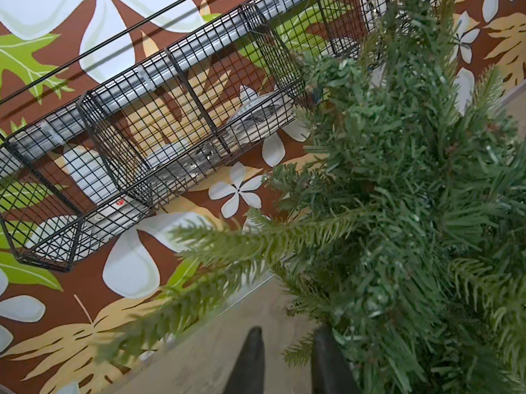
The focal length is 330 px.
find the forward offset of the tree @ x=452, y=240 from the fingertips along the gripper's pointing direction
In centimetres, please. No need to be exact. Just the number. 8
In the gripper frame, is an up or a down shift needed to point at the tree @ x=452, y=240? down
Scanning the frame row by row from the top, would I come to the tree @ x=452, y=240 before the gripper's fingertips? yes
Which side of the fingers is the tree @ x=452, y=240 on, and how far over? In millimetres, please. 91 right
